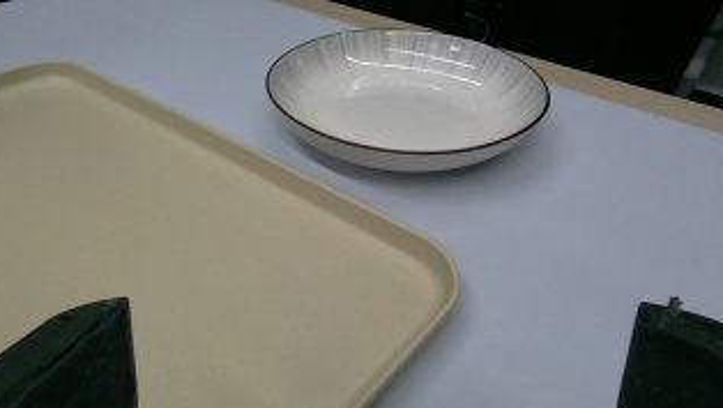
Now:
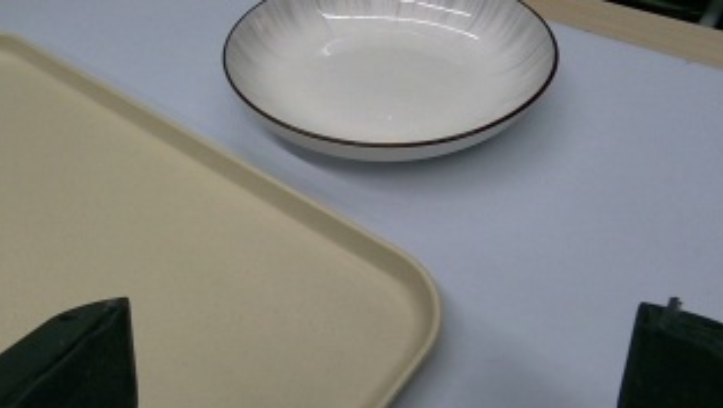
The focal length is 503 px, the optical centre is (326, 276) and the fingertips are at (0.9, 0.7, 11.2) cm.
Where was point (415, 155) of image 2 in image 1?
[429, 165]
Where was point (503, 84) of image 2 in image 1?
[503, 118]
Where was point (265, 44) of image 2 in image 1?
[299, 81]
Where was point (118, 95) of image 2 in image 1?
[170, 111]
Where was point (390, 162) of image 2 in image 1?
[408, 172]
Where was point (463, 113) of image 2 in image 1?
[469, 136]
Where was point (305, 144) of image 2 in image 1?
[334, 151]
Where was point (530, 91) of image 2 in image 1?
[527, 121]
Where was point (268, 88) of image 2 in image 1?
[300, 113]
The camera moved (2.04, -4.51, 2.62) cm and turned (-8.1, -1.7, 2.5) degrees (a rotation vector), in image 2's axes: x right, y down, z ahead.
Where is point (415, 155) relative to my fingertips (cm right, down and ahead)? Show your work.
Same point in image 1: (429, 165)
Lens distortion: small
Without the rotation = (429, 165) rotated by (8.1, 1.7, -2.5) degrees = (443, 81)
Disparity in y = 81 - 155 = -74 px
Pixels from centre = 81 - 276 = -195 px
Depth = (focal length * move down - pixels from centre * move ahead) / disparity = (503 * (-4.51) - (-195) * 2.62) / (-74) = (-2268.53 - (-510.9)) / (-74) = -1757.63 / (-74) = 23.8 cm
Right of the camera = (x - centre x) * depth / focal length = (415 - 326) * 23.8 / 503 = 4.2 cm
Down from the camera = (y - centre y) * depth / focal length = (155 - 276) * 23.8 / 503 = -5.7 cm
Offset = (right, down, depth) - fingertips = (4.2, -5.7, 23.8) - (0.9, 0.7, 11.2) = (3.3, -6.4, 12.6) cm
Between the fingers? no
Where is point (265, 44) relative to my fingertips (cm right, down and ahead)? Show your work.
Same point in image 1: (299, 81)
Lens distortion: small
Without the rotation = (299, 81) rotated by (8.1, 1.7, -2.5) degrees = (302, -5)
Disparity in y = -5 - 44 = -49 px
Pixels from centre = -5 - 276 = -281 px
Depth = (focal length * move down - pixels from centre * move ahead) / disparity = (503 * (-4.51) - (-281) * 2.62) / (-49) = (-2268.53 - (-736.22)) / (-49) = -1532.31 / (-49) = 31.3 cm
Right of the camera = (x - centre x) * depth / focal length = (265 - 326) * 31.3 / 503 = -3.8 cm
Down from the camera = (y - centre y) * depth / focal length = (44 - 276) * 31.3 / 503 = -14.4 cm
Offset = (right, down, depth) - fingertips = (-3.8, -14.4, 31.3) - (0.9, 0.7, 11.2) = (-4.7, -15.1, 20.1) cm
Between the fingers? no
